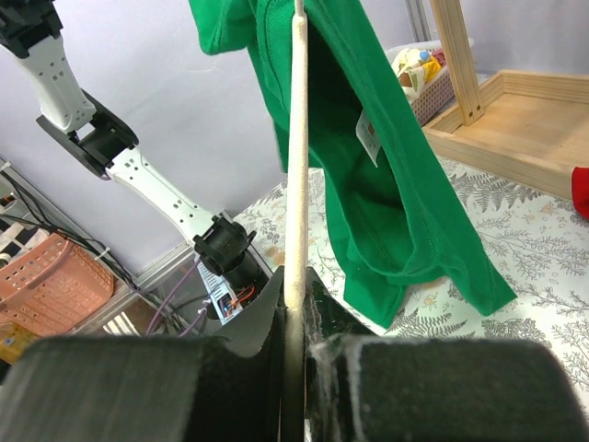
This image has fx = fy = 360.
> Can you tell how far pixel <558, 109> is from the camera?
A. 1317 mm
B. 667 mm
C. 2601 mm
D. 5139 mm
B
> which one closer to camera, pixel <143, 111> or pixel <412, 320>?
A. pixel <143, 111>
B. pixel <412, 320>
B
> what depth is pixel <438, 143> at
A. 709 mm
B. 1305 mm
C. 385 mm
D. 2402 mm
A
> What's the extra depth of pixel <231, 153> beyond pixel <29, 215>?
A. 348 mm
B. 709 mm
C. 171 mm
C
